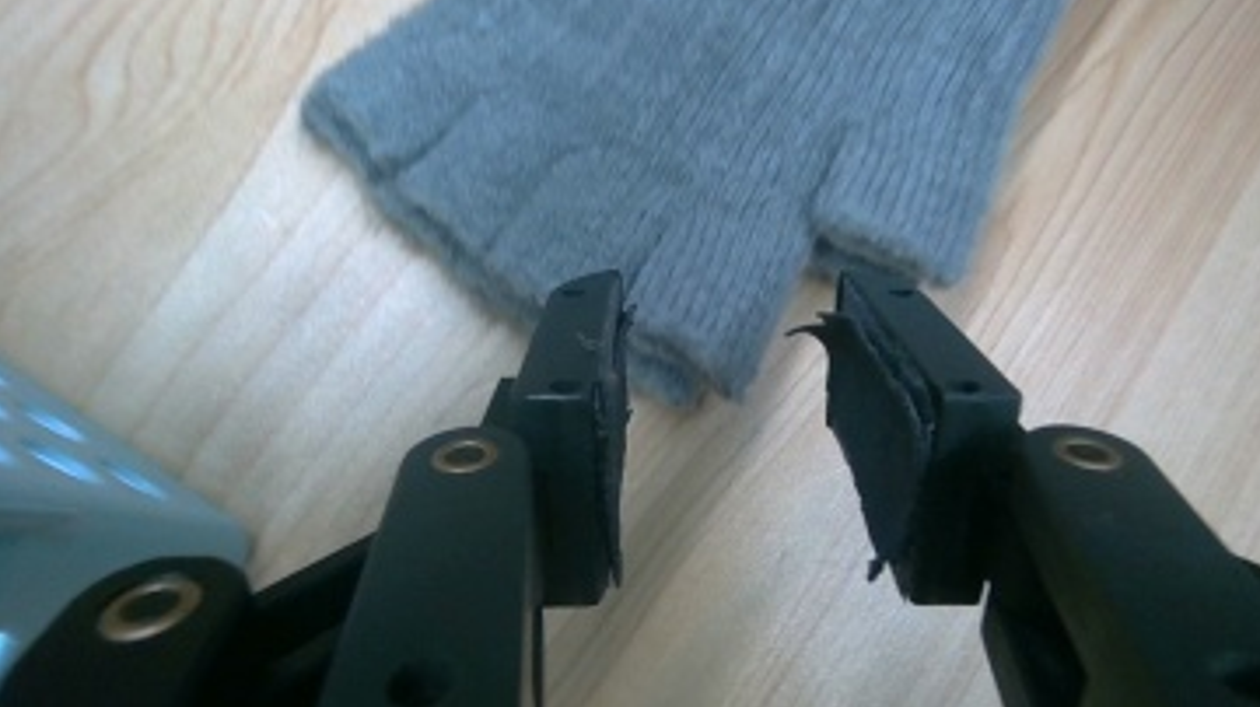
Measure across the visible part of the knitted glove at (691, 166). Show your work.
Actual span ≈ 12.3 cm
Edges: (355, 166), (995, 166)
Span in pixels = 995 - 355 = 640 px
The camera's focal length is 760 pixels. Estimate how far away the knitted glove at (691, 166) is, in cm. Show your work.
Distance from the camera = focal length × actual span / span in pixels = 760 × 12.3 / 640 = 14.6 cm
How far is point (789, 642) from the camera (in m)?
0.130
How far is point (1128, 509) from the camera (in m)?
0.066
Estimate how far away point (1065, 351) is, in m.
0.149
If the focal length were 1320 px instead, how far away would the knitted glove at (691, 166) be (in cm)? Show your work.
Distance from the camera = focal length × actual span / span in pixels = 1320 × 12.3 / 640 = 25.4 cm
